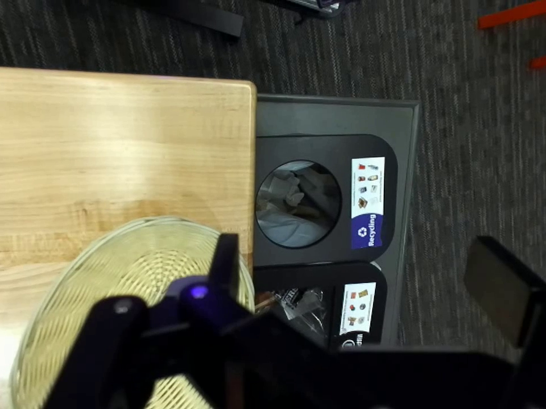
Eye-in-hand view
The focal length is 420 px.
the spot at pixel [69, 276] vs the spot at pixel [420, 197] closest: The spot at pixel [69, 276].
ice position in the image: Not in view.
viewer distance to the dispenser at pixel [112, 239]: Not in this picture.
the table at pixel [83, 141] depth: 34.1 centimetres.
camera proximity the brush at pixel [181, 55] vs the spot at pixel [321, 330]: Brush not visible.
